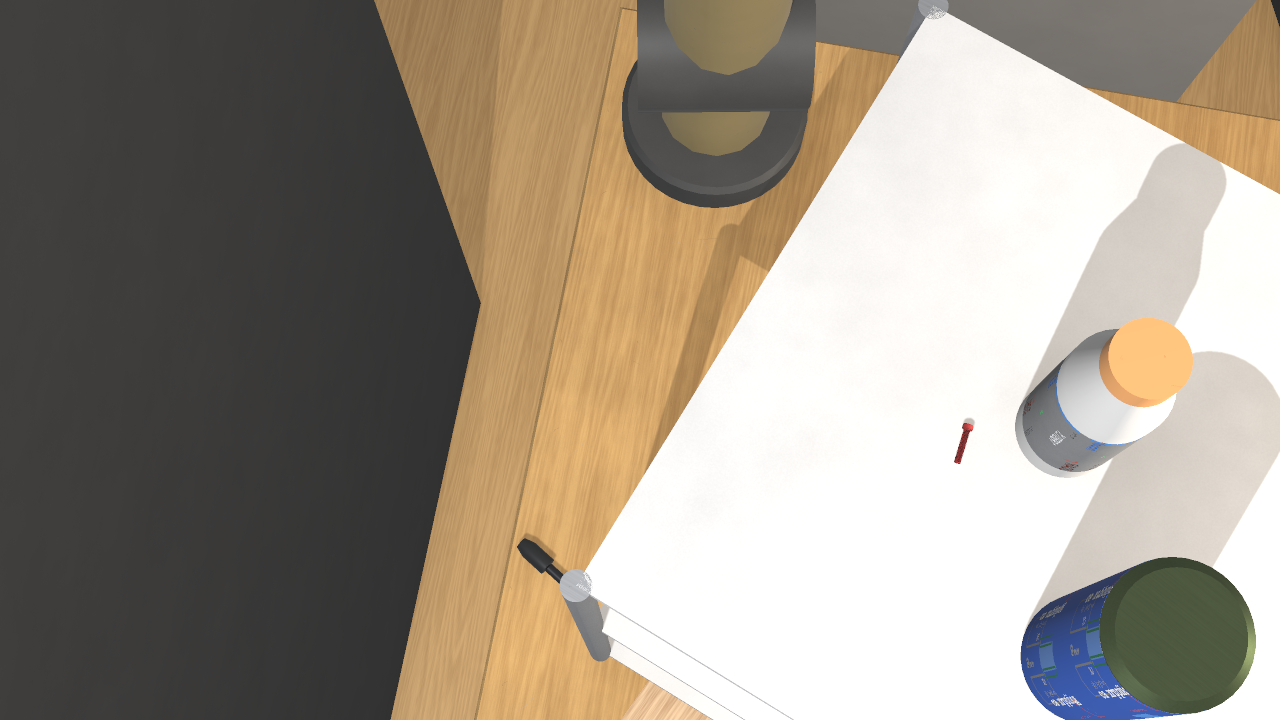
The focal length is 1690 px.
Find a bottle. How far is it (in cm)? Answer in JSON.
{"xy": [1103, 397], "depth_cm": 61.9}
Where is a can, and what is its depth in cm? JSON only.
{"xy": [1141, 644], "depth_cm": 57.1}
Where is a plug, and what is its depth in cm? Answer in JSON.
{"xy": [539, 559], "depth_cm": 109.2}
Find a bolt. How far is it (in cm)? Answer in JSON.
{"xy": [963, 442], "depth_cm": 72.0}
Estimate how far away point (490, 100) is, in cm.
218.8
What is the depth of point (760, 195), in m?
1.157
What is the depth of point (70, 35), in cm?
74.9
